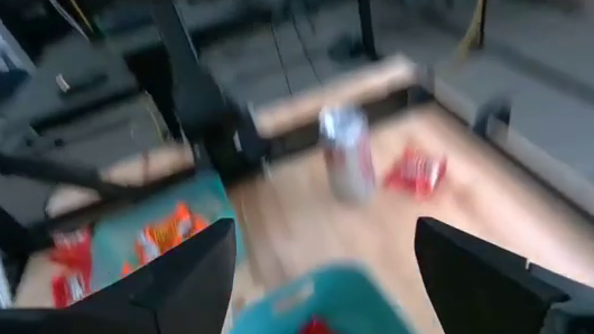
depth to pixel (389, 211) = 489 mm
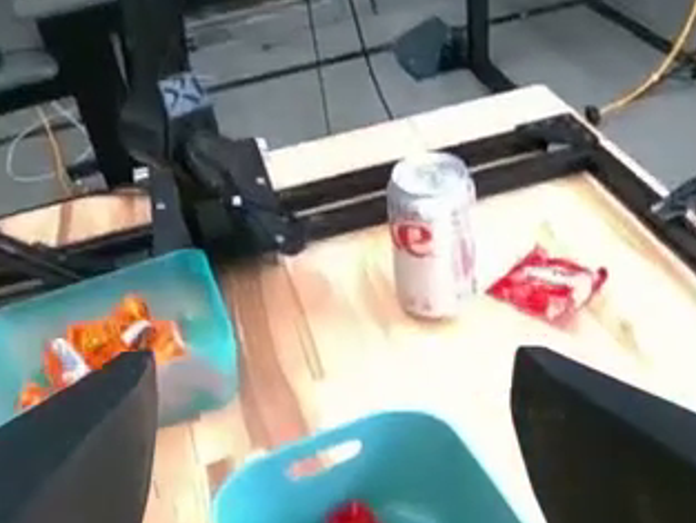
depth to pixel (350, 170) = 780 mm
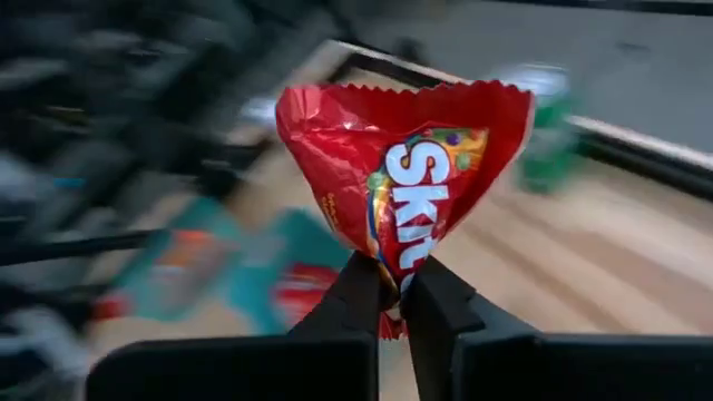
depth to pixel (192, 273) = 542 mm
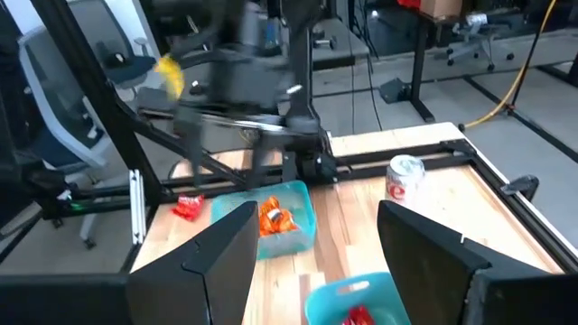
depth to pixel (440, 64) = 3243 mm
